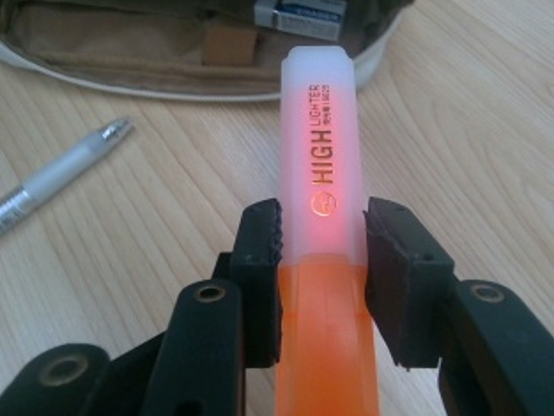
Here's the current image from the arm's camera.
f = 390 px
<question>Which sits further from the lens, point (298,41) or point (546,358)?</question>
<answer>Point (298,41), I'd say.</answer>
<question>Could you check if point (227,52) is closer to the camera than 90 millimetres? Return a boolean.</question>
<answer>false</answer>
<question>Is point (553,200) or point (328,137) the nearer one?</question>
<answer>That's point (328,137).</answer>
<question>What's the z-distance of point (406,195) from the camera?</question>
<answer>Roughly 161 millimetres.</answer>
